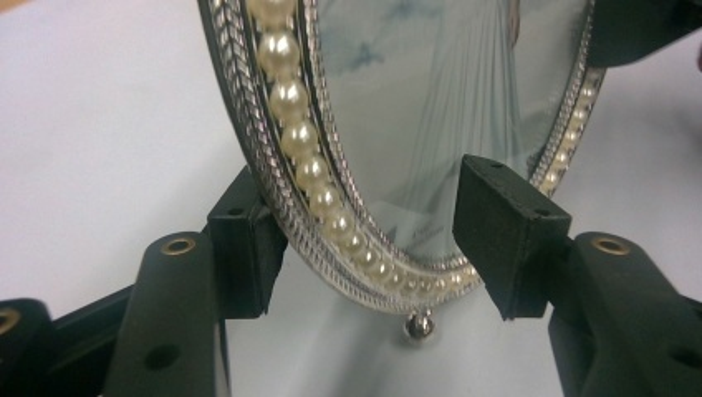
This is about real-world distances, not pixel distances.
Next, the distance between point [550, 358] and point [383, 267]. Use a full sentence.
The distance from point [550, 358] to point [383, 267] is 8.8 cm.
How much deeper does point [325, 306] sit in the image than point [375, 285]? Use a full sentence.
Taking point [375, 285] as the reference, point [325, 306] is farther away by 5.1 cm.
How far off is point [383, 267] from whoever took this picture? Use a full sentence.
The z-distance from the camera to point [383, 267] is 8.5 cm.
